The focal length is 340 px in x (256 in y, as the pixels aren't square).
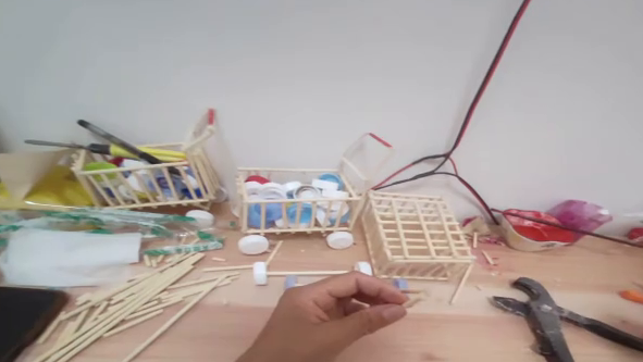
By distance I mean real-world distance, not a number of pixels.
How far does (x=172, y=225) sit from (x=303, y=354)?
280 mm

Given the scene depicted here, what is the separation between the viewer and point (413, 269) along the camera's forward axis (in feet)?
1.246

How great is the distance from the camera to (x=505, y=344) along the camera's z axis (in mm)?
286

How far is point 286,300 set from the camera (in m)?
0.214

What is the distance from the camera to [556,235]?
463 mm

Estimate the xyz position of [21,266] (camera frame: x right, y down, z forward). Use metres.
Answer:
(-0.279, 0.107, 0.326)

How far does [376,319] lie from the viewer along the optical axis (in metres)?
0.207

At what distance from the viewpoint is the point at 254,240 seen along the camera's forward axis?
38.1cm

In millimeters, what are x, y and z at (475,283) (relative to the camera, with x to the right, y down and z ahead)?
(186, 160, 379)

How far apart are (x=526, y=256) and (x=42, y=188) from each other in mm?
598

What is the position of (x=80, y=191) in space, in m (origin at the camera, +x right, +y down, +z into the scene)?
(-0.282, 0.021, 0.437)

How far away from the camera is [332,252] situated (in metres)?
0.416

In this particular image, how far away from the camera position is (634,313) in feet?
1.154

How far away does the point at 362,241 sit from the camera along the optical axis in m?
0.437
